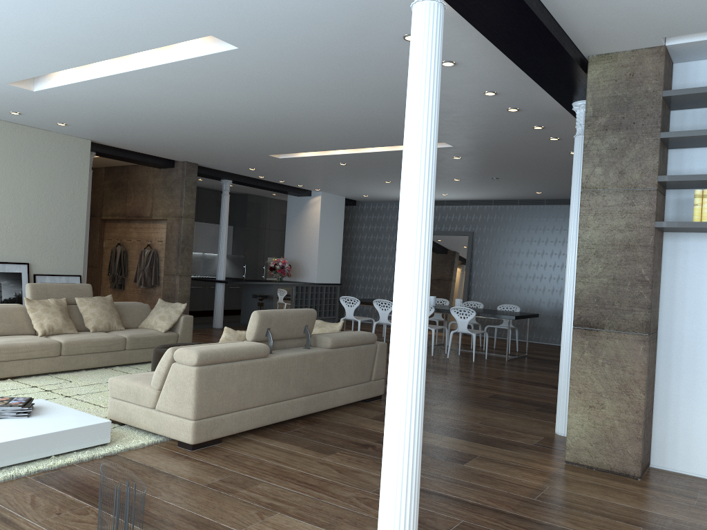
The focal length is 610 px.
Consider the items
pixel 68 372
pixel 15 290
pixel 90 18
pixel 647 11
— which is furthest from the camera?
pixel 15 290

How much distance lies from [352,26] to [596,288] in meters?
2.53

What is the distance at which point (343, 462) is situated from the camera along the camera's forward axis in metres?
4.20

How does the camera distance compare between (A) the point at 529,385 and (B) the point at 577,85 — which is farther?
(A) the point at 529,385

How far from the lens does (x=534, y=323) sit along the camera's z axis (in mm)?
12776

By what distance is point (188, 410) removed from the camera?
4.26 metres

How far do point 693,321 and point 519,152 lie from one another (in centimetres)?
417

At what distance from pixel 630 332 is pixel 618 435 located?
721 millimetres

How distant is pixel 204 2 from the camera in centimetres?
396

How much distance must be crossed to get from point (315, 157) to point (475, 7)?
238 inches

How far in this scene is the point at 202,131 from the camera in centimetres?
799

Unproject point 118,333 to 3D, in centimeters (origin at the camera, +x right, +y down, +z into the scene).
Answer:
(-282, 82, 734)

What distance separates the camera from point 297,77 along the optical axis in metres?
5.44

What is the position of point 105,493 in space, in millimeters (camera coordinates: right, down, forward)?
(-1384, 1277, 3415)

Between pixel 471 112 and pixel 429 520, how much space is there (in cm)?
423

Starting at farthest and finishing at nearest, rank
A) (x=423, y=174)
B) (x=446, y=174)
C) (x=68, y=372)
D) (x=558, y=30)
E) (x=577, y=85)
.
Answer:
1. (x=446, y=174)
2. (x=68, y=372)
3. (x=577, y=85)
4. (x=558, y=30)
5. (x=423, y=174)

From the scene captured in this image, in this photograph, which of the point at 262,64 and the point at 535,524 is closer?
the point at 535,524

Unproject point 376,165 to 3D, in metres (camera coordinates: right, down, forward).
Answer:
(0.37, -1.60, 9.87)

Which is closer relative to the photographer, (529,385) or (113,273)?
(529,385)

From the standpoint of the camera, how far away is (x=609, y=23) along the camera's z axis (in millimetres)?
3916

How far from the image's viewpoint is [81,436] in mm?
4050

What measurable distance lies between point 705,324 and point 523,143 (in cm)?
378

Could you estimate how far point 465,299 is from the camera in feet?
44.2
